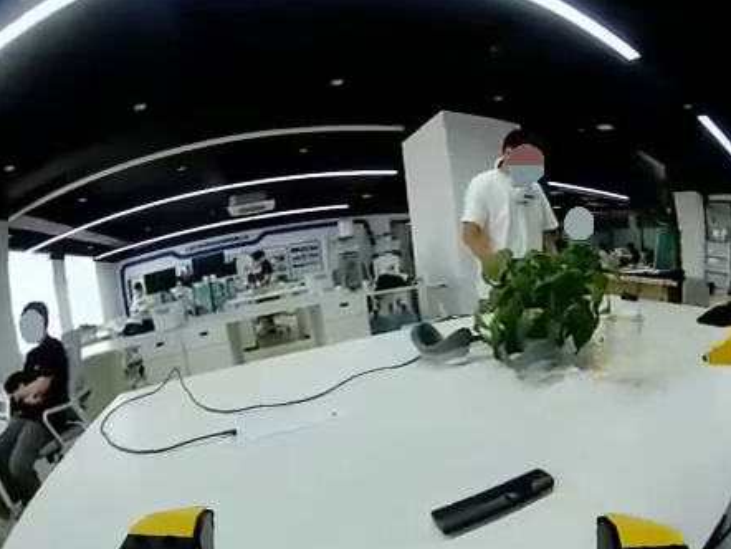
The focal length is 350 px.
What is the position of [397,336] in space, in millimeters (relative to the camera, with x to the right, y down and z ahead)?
(108, 208, 1158)

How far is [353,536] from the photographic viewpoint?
0.975ft

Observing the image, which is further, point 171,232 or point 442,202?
point 171,232

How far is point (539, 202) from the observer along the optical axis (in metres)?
1.546

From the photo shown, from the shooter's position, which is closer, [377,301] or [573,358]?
[573,358]

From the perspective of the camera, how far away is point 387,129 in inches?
129.44

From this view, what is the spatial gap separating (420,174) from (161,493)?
127.99 inches

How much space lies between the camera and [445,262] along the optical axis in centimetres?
304.4

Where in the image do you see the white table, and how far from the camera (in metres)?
(326, 546), 0.285 metres

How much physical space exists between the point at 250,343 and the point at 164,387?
1.898m

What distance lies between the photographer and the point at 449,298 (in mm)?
3037

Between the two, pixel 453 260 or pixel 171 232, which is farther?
pixel 171 232

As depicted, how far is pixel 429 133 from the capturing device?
3042mm

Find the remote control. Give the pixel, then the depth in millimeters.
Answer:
[493, 501], 298 millimeters

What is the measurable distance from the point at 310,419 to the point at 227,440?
16.7 centimetres

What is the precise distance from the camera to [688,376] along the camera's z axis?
47.5cm

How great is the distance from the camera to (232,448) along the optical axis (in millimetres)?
525

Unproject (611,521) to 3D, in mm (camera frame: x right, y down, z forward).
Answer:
(71, 69, 63)

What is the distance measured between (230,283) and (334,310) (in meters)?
2.163
